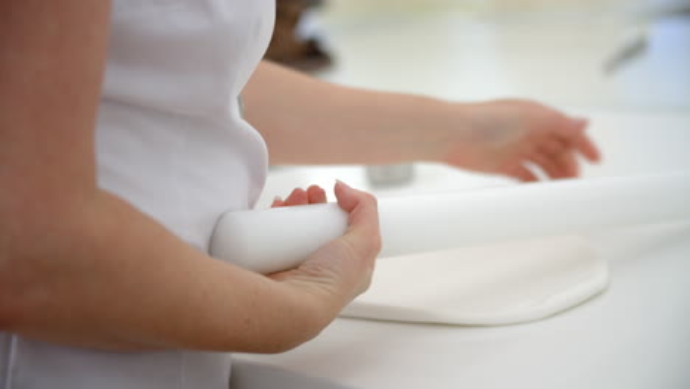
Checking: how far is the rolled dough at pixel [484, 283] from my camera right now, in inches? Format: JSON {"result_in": 43}
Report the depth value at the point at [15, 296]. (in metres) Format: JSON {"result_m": 0.78}
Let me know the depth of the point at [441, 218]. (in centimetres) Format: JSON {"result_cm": 103}
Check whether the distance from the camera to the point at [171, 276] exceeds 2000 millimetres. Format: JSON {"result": false}
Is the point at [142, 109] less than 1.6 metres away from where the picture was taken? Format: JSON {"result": true}
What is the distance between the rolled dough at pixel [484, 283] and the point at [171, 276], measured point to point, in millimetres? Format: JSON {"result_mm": 365}
